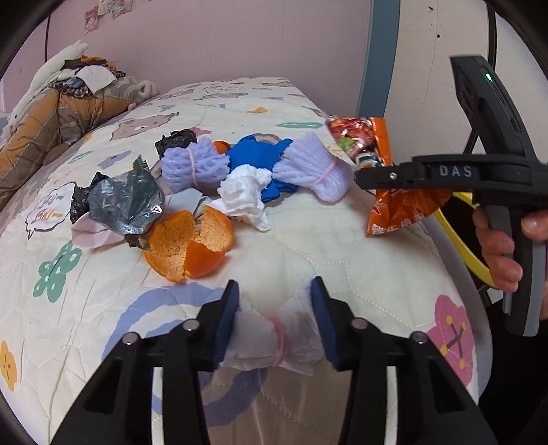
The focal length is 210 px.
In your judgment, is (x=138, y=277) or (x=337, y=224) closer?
(x=138, y=277)

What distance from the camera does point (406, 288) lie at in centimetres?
14.2

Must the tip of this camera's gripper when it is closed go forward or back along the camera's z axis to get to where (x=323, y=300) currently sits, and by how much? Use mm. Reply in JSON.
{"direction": "back", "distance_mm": 35}

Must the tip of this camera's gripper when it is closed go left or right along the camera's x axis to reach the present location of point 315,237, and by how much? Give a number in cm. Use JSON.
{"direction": "right", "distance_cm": 3.7}

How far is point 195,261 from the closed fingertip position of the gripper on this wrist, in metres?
0.055

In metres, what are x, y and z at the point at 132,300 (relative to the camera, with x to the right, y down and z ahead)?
(-0.110, 0.052, 0.129)

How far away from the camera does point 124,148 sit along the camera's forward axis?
1.200ft

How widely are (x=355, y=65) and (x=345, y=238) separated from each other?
1.812 m

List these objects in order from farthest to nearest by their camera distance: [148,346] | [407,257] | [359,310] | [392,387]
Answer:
[407,257]
[359,310]
[392,387]
[148,346]

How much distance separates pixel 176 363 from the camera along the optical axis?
0.175 ft

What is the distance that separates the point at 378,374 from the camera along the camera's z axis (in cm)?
4.9

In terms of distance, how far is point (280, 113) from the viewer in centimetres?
48.7

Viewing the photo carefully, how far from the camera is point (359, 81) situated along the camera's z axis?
1.320 metres

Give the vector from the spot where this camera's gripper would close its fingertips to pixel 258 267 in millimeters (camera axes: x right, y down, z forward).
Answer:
(-12, -8, 32)

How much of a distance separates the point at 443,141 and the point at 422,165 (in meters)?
1.074

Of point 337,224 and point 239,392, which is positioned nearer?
point 239,392

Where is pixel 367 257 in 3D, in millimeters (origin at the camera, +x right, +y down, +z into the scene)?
(79, 21, 166)

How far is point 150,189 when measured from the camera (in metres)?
0.125

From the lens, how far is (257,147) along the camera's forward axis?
0.251 m

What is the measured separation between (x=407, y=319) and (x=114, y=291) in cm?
23.2

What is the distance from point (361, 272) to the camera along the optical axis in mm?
156

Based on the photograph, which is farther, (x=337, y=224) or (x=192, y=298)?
(x=337, y=224)

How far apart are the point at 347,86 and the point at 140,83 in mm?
1627

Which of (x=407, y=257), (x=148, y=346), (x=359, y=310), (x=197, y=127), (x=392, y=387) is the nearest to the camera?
(x=148, y=346)

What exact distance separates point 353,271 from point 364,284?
1.4cm

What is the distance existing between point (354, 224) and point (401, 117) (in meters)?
1.312

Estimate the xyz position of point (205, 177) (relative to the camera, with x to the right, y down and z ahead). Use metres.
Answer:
(-0.069, -0.056, 0.200)
